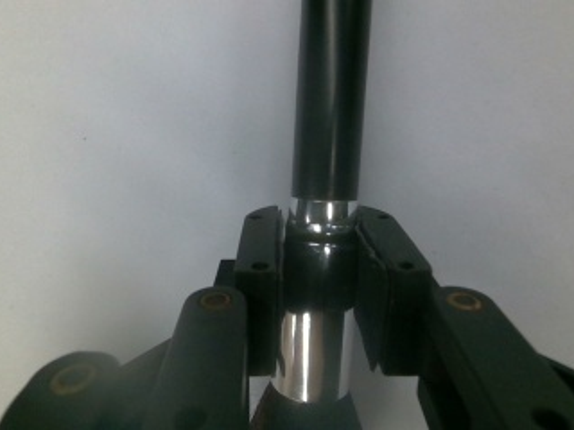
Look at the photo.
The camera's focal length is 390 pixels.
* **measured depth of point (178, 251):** 12 centimeters
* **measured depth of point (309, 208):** 8 centimeters
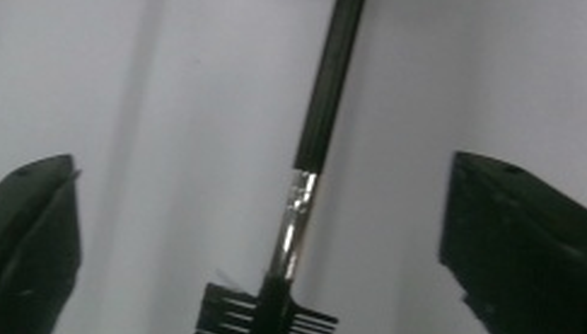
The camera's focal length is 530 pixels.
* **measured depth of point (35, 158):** 16 centimeters
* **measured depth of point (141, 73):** 17 centimeters
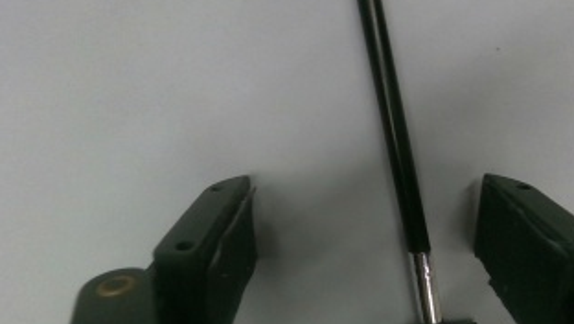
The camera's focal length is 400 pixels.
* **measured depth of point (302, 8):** 10 centimeters
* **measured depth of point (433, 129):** 10 centimeters
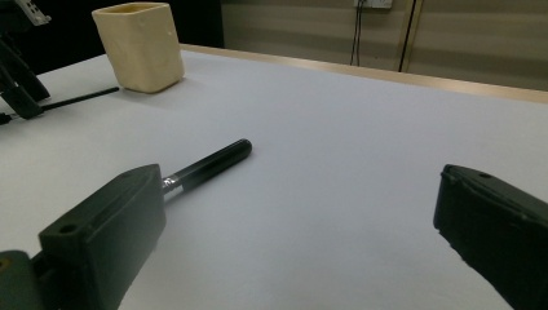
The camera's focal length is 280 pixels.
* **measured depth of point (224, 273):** 17 centimeters
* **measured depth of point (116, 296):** 6 centimeters
